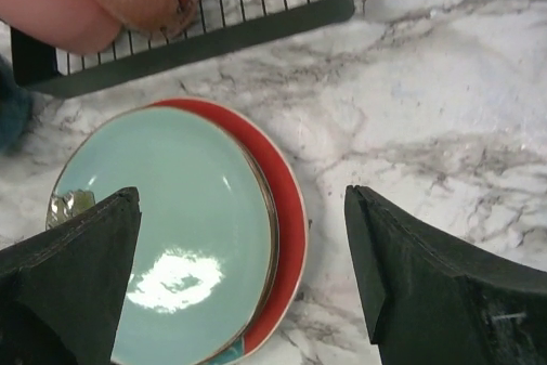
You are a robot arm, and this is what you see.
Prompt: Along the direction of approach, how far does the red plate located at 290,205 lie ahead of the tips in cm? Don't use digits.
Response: Eight centimetres.

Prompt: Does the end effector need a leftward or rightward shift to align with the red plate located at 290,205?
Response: Right.

